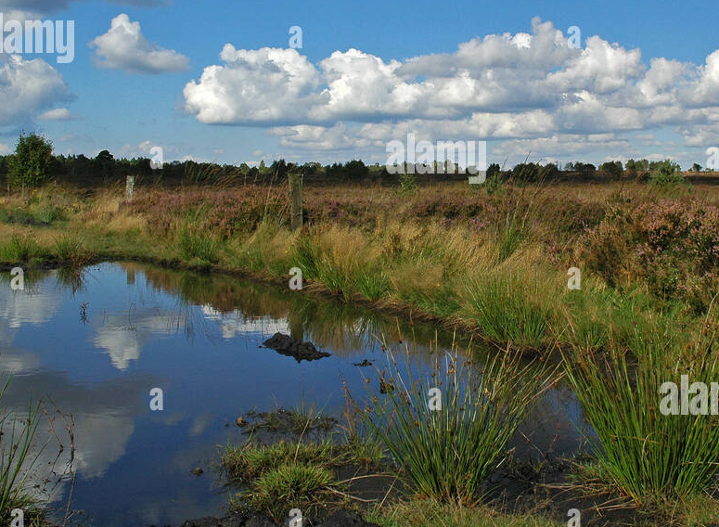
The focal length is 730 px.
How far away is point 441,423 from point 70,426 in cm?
300

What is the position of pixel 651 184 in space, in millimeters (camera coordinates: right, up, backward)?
(6175, 1662, -14732)

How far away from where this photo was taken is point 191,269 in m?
16.0

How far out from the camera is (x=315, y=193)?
2189cm

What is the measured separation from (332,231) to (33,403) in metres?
7.04

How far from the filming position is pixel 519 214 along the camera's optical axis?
12520 millimetres

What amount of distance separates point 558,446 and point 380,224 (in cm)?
921

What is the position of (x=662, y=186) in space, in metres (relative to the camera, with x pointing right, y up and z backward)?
(6.36, 1.59, -14.59)

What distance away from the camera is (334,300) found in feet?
39.3

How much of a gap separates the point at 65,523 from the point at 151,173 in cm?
5032

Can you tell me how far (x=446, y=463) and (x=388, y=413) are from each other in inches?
39.3

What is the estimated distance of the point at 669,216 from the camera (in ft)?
28.1

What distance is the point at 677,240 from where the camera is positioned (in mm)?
8475

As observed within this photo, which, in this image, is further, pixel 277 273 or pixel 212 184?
pixel 212 184

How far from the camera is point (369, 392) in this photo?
5.05 metres

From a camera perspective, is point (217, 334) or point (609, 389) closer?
point (609, 389)

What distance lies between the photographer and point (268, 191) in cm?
1805

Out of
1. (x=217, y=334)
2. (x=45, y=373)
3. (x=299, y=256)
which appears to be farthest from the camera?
(x=299, y=256)

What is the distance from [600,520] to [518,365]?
141 inches

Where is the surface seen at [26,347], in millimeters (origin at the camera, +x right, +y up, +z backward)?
(-3895, -963, -9157)

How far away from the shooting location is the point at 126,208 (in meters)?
23.8

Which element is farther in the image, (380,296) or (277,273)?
(277,273)

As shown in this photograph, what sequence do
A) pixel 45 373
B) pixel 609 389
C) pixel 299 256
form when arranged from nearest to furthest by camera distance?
pixel 609 389, pixel 45 373, pixel 299 256
